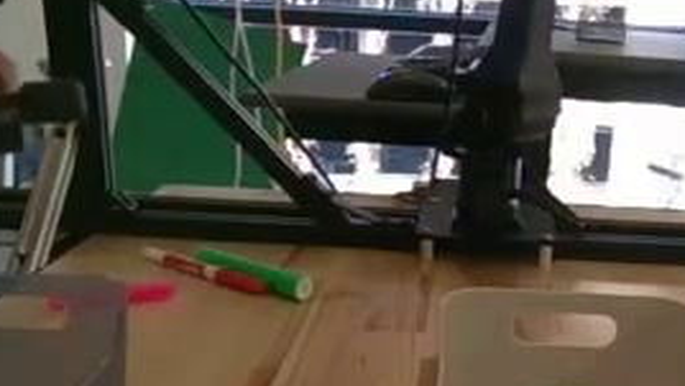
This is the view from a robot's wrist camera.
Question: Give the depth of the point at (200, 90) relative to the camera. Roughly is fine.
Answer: 76 cm

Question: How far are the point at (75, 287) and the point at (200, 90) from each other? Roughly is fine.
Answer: 33 cm

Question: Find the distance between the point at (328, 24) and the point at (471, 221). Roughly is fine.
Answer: 296 cm

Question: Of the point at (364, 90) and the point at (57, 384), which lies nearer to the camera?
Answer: the point at (57, 384)

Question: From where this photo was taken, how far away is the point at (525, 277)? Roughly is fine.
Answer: 69 cm

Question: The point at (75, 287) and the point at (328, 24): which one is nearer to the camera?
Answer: the point at (75, 287)

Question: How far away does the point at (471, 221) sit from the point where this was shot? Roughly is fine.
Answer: 75 cm

